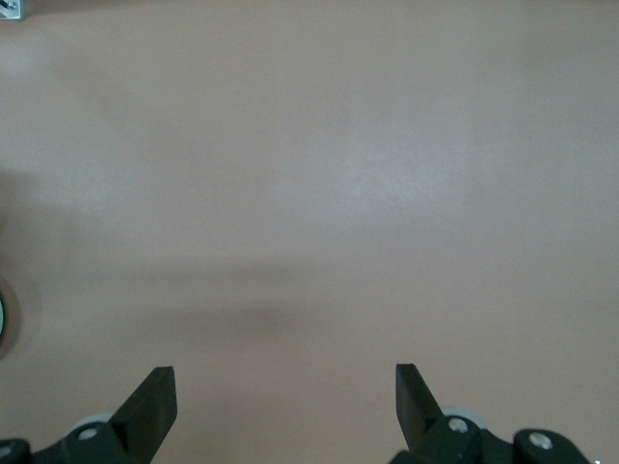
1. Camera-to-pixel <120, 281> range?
64.4 centimetres
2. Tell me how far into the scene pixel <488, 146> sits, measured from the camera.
60.6 centimetres
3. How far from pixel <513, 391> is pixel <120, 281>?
70.0 centimetres
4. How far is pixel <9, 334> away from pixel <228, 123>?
54.1 centimetres
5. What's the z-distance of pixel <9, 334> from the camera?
65.7 centimetres
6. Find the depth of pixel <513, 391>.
63.4 centimetres
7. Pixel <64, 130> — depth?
62.7 centimetres
